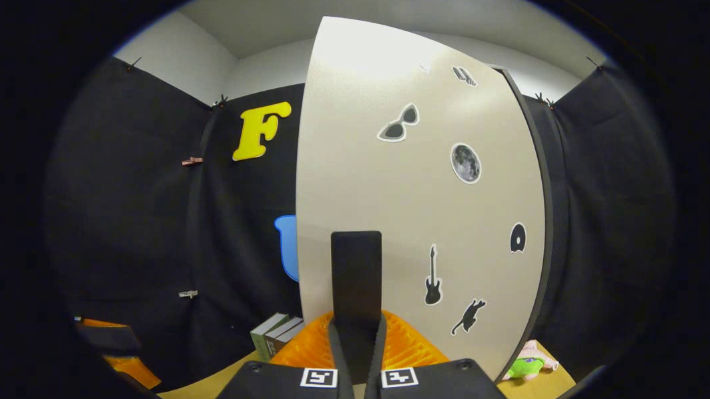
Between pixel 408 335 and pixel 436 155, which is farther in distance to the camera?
pixel 436 155

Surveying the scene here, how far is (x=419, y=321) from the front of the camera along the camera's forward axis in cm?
14.7

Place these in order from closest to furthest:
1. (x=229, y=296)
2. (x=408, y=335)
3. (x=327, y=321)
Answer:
(x=408, y=335)
(x=327, y=321)
(x=229, y=296)

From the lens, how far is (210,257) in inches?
31.30

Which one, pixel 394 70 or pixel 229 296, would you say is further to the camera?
pixel 229 296

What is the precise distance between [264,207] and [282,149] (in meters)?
0.276

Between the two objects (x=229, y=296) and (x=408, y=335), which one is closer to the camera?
(x=408, y=335)

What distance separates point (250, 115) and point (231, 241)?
68.2cm

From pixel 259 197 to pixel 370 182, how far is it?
2.489 feet

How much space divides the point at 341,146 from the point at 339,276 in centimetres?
11.6

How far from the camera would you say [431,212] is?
16.8 cm

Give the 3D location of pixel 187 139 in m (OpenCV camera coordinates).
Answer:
(-0.879, -0.385, 0.842)

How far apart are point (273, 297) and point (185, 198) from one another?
2.221ft

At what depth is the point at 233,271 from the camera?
0.778 metres

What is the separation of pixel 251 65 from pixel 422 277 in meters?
1.802

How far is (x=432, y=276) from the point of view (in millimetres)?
158

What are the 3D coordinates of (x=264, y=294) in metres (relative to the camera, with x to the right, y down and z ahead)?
(-0.376, 0.438, 0.748)

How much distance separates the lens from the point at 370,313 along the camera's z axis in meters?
0.122

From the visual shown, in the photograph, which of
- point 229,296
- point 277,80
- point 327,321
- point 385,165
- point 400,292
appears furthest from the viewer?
point 277,80

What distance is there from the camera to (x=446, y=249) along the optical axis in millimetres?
163

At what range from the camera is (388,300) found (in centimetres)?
14.9

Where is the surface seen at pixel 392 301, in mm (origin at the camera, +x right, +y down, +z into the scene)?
(30, 90, 149)

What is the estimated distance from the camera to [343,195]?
0.166 meters
